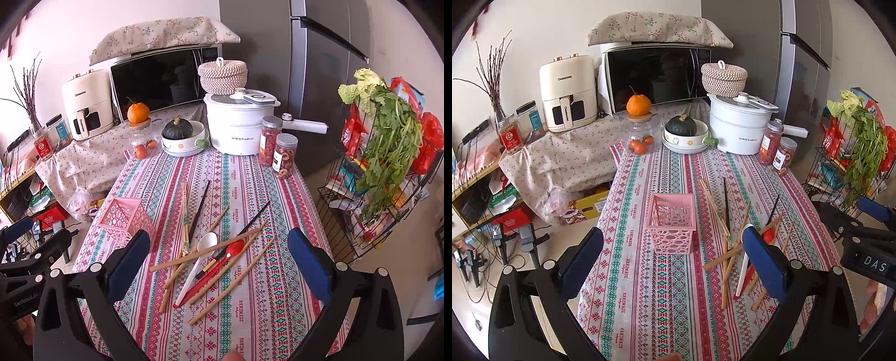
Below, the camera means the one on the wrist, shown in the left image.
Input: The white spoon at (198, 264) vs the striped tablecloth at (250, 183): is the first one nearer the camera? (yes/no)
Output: yes
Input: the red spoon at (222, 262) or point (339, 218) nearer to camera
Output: The red spoon at (222, 262) is in front.
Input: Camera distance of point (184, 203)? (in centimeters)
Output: I'd estimate 41.2 cm.
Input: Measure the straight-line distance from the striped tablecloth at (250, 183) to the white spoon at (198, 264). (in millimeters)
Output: Approximately 259 mm.
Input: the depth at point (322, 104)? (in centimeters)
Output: Point (322, 104) sits about 60.5 cm away.
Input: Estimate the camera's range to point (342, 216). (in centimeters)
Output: Around 45.7 cm.
